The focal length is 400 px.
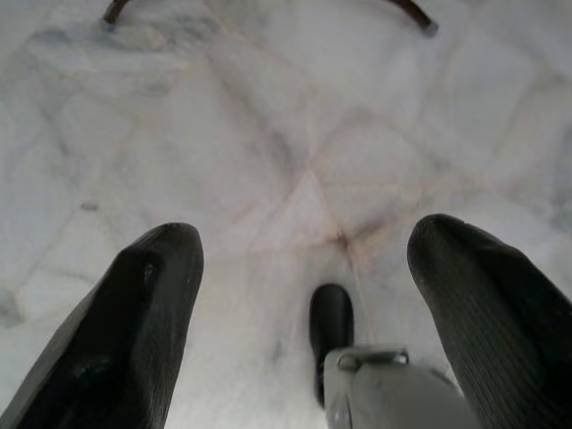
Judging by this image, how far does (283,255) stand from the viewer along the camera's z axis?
67.9 centimetres

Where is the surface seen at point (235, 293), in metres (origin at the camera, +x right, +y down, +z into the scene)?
(-0.085, 0.133, 0.672)

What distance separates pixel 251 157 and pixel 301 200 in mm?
119

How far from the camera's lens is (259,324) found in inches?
26.06

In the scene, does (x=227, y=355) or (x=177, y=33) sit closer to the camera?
(x=227, y=355)

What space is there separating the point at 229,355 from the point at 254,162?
33.0cm

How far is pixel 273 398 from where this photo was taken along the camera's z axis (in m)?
0.642

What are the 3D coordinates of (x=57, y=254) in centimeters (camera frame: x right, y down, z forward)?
(-40.4, 7.1, 69.5)

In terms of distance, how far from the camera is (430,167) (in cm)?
69.3

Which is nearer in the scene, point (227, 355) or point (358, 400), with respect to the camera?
point (358, 400)

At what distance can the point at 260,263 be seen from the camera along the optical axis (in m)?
0.679

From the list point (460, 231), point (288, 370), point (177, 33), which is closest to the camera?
point (460, 231)

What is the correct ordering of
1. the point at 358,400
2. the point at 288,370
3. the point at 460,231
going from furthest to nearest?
the point at 288,370 > the point at 358,400 > the point at 460,231

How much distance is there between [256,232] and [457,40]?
541mm

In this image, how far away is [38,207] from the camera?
2.345ft

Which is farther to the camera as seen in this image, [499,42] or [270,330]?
[499,42]

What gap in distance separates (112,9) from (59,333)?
848 mm

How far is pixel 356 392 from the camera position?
1.057ft

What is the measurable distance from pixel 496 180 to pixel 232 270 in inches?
18.72

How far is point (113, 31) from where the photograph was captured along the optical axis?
80.2cm

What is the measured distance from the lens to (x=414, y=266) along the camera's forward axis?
105 mm

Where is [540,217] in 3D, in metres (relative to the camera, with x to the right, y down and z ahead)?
(0.424, 0.006, 0.669)

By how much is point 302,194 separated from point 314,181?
31 millimetres
